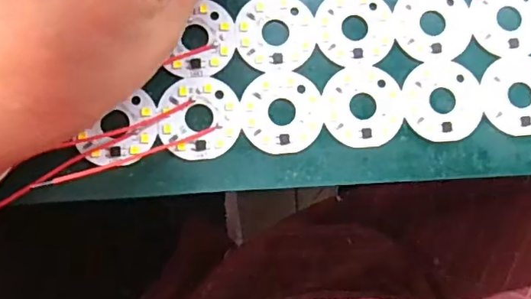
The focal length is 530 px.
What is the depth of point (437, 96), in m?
0.197
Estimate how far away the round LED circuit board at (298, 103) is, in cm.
19.6
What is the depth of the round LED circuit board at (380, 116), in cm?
19.8
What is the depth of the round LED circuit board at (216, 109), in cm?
19.5
